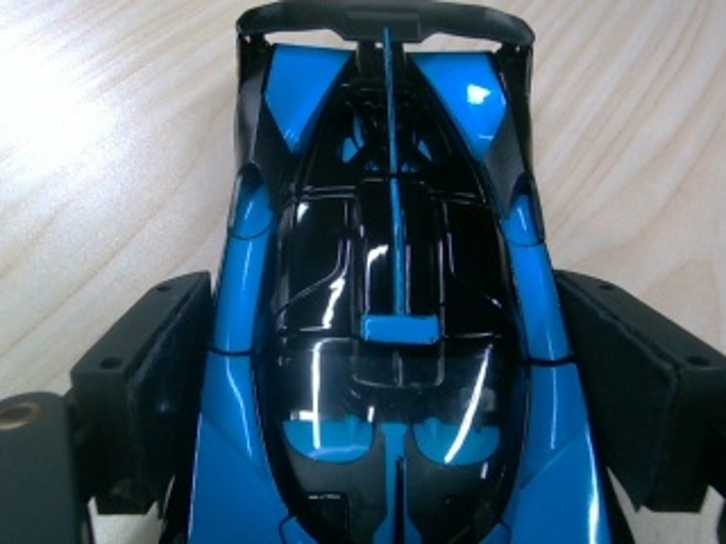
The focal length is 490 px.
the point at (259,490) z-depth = 7 centimetres
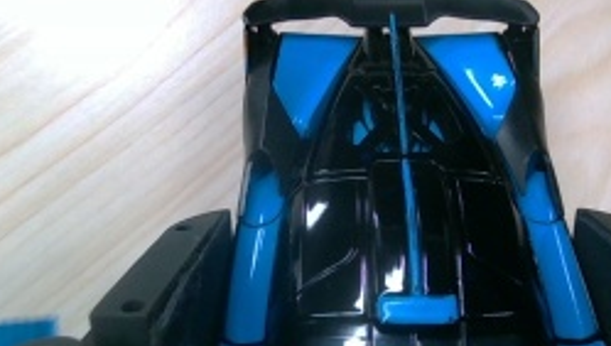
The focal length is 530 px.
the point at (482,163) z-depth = 9 centimetres
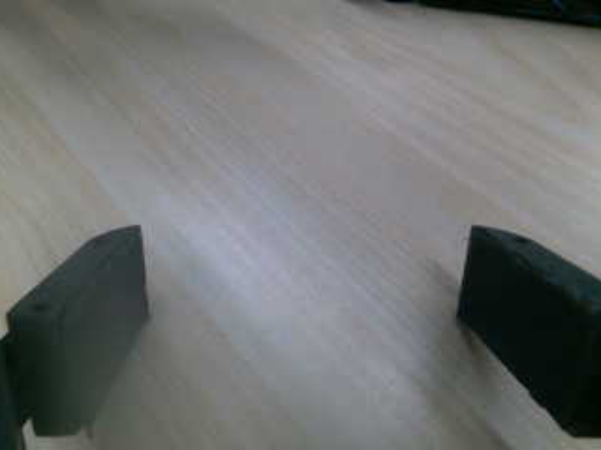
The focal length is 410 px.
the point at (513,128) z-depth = 14 centimetres
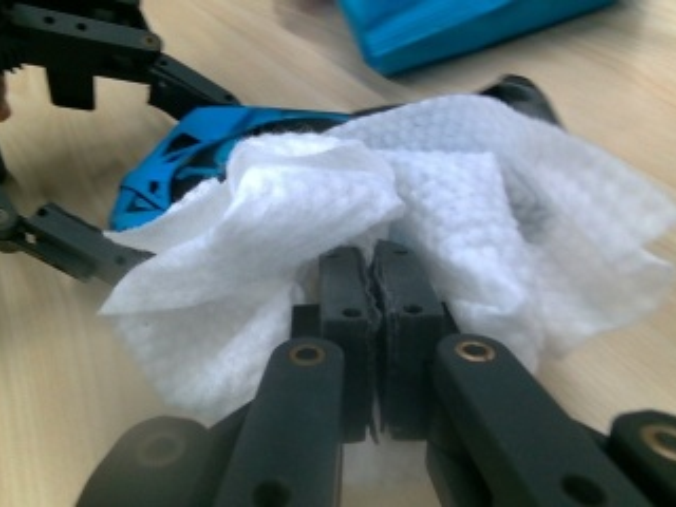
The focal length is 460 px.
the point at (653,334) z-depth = 11 centimetres
